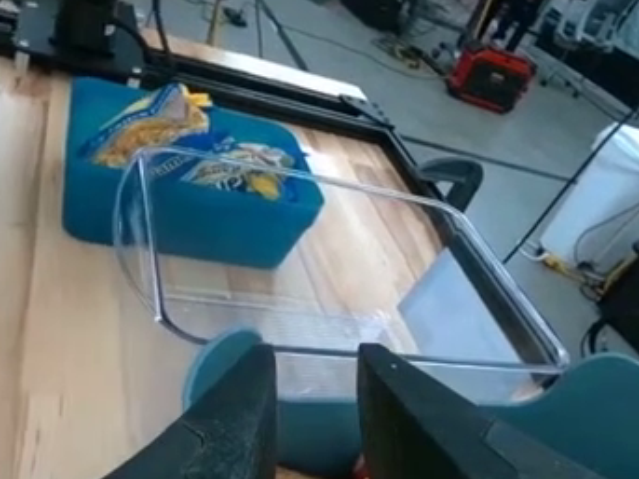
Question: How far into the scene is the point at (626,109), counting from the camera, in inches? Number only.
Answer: 195.4

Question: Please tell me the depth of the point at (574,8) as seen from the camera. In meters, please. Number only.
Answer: 4.818

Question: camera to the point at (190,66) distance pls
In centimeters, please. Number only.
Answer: 67.4

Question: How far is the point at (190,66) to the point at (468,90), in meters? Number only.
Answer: 3.253

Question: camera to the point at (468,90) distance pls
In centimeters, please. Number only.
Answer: 368.8

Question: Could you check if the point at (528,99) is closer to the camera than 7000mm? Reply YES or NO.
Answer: YES

